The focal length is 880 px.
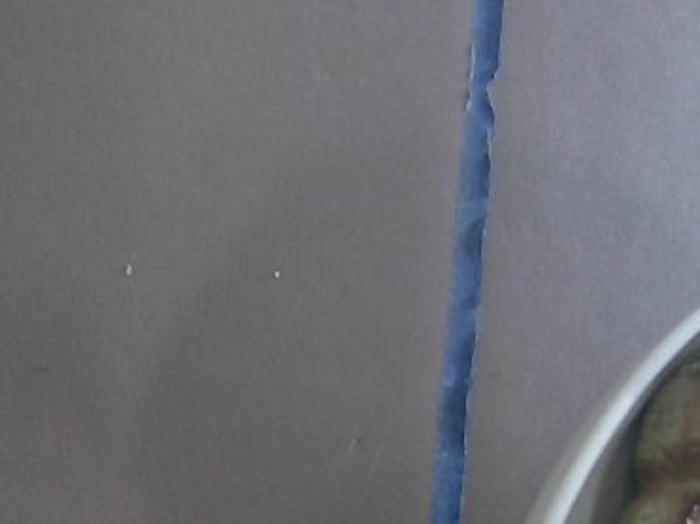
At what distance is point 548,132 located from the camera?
256 mm

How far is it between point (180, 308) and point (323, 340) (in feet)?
0.121

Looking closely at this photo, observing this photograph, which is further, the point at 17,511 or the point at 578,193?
the point at 578,193

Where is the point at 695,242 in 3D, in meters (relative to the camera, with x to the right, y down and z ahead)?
(0.110, -0.006, 0.275)

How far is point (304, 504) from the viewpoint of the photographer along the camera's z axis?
21.8 cm

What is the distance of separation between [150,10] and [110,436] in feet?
0.329

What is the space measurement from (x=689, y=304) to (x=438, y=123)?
0.334ft

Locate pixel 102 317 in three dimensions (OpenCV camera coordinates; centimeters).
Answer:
(-5.6, 1.3, 20.4)

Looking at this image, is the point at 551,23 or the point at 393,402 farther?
the point at 551,23

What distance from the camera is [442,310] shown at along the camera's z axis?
0.780 ft

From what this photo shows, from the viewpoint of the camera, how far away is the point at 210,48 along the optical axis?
220mm

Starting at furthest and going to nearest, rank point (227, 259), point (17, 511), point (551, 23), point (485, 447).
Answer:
point (551, 23) → point (485, 447) → point (227, 259) → point (17, 511)

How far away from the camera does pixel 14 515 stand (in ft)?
0.633

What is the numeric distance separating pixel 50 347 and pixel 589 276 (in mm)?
150

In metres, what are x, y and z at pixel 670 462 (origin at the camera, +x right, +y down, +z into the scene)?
(0.064, 0.040, 0.168)

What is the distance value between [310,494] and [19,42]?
0.125 m

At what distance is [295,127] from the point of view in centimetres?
22.7

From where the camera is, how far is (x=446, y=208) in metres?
0.241

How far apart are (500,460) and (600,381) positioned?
0.041 meters

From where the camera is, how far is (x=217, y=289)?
21.5cm

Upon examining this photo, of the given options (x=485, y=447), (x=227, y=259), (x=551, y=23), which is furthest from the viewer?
(x=551, y=23)

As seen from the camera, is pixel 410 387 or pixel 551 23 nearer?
pixel 410 387

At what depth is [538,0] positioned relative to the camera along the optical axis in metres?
0.259
